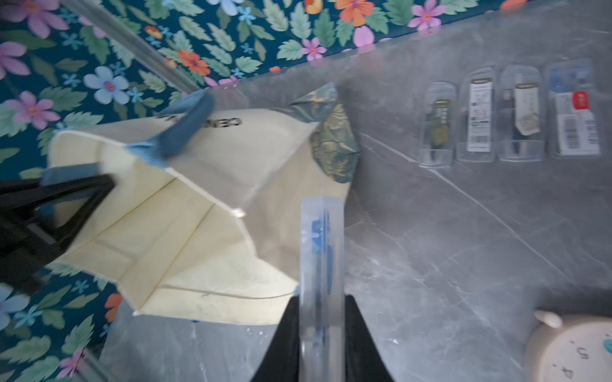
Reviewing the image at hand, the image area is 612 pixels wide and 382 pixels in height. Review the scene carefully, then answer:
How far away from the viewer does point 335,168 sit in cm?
28.2

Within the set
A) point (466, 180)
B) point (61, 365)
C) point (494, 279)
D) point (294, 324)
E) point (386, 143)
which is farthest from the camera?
point (61, 365)

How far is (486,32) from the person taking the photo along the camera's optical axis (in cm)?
34.6

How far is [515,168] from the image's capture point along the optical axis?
0.271 m

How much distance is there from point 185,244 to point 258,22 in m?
0.448

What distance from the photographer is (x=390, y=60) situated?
1.355ft

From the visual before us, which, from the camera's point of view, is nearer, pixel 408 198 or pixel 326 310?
pixel 326 310

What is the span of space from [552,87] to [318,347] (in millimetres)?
412

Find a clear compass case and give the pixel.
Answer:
(320, 244)

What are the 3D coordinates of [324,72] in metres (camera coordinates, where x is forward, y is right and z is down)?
(0.484, 0.023, -0.240)

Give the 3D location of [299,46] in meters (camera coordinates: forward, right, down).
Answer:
(0.500, -0.034, -0.305)

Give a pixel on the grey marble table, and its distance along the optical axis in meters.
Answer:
[447,264], 0.271 meters

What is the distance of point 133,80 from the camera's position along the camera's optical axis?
0.606 metres

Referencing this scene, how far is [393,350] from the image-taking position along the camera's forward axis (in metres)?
0.268

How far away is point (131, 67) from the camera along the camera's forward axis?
0.596 m

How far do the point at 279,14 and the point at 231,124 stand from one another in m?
0.353

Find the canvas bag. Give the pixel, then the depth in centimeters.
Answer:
(205,185), 15.8 centimeters

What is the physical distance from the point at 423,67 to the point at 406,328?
0.382m

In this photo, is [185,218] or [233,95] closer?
[185,218]

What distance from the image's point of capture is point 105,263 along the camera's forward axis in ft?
0.815
